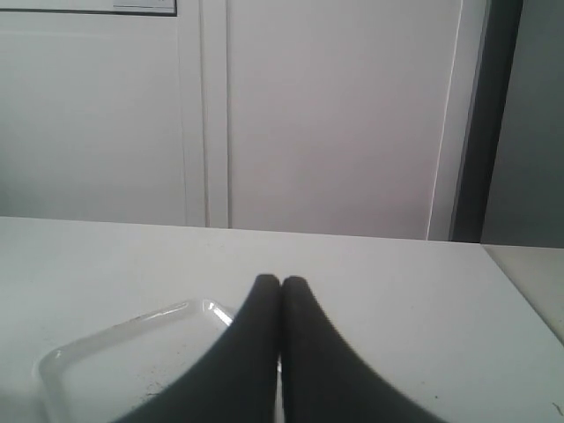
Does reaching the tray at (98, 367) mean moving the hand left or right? Looks like left.
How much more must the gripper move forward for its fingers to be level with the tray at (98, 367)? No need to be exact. Something like 24 centimeters.
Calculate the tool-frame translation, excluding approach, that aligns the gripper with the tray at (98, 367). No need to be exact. Move 18 centimeters to the left and 24 centimeters down.
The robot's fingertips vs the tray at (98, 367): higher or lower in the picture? The robot's fingertips are higher in the picture.
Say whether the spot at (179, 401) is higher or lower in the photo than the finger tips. The spot at (179, 401) is lower in the photo.
